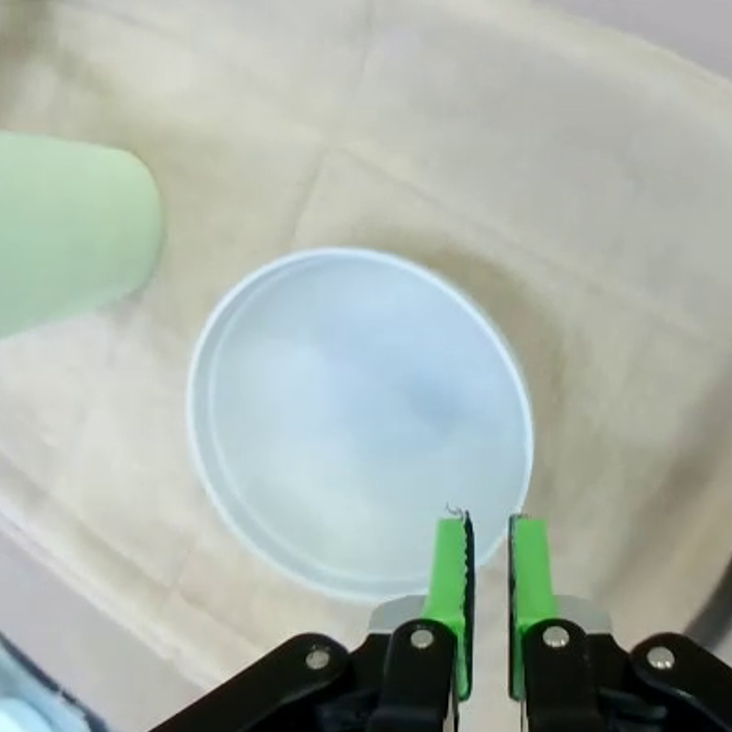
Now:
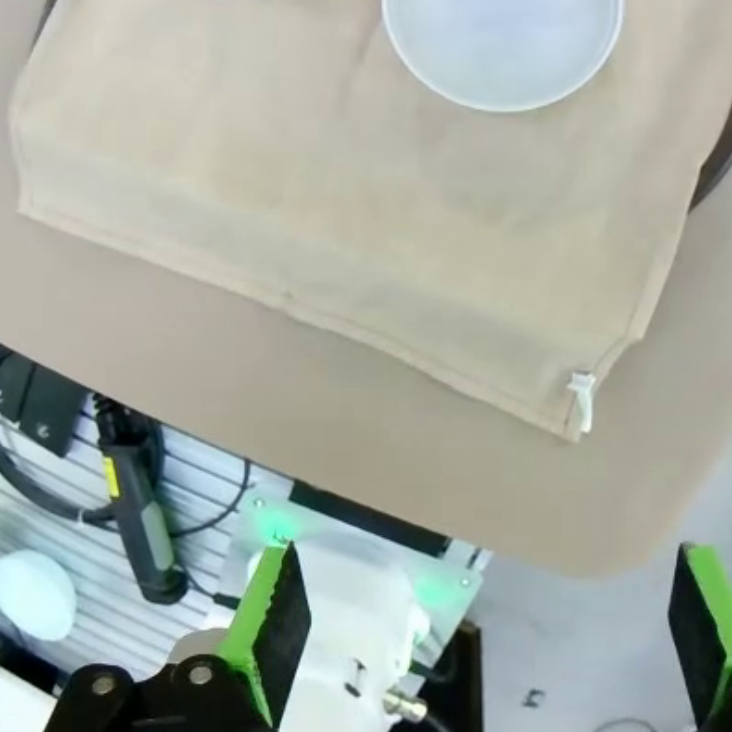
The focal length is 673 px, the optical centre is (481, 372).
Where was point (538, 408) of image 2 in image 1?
out of view
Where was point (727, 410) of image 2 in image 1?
out of view
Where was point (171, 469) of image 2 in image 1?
hidden
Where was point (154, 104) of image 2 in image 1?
[25, 428]
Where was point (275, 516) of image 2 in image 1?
out of view
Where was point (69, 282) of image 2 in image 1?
out of view
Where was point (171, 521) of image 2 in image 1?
hidden
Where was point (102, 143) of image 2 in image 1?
out of view
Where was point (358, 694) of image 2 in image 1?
out of view
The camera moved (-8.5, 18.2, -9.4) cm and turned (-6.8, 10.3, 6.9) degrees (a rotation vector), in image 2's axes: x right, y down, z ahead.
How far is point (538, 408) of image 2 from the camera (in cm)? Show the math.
Match in image 1: out of view, so can't triangulate
Estimated depth ≈ 41.6 cm
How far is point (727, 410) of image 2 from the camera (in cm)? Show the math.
Match in image 1: out of view, so can't triangulate
Estimated depth ≈ 42.0 cm
